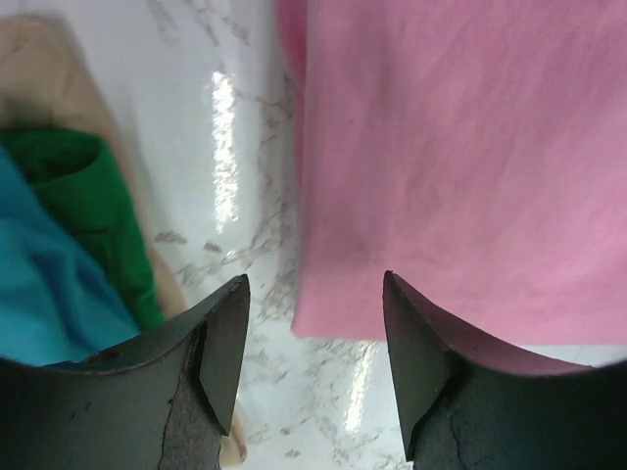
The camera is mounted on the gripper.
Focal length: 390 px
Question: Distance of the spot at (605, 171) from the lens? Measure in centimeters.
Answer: 14.3

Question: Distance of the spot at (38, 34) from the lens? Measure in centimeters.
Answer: 14.7

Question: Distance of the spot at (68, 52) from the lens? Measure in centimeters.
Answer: 15.1

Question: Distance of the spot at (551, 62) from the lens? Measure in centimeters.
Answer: 12.5

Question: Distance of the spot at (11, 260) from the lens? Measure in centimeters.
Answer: 11.8

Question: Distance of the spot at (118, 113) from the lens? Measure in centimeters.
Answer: 16.2

